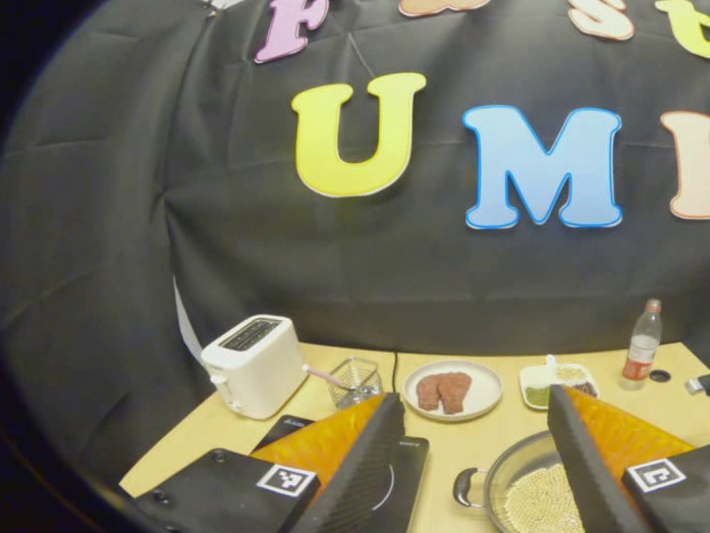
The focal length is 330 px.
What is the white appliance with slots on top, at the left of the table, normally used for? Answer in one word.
Toasting

From the camera, how far is the cooktop at (394,492)? Round it. Tell me briefly.
Close to 38 centimetres.

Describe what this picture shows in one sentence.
A two-jawed gripper on each side of the view reaches over a light wooden table with a toaster, a wire basket, a plate of meat, a divided dish, a pan and a bottle, in front of a black cloth hung with colourful letters.

Tell me how far into the scene the white toaster at (251,378) sits, measured from the camera. Round it. Answer in a sentence.
Its depth is about 64 centimetres.

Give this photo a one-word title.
Cooking

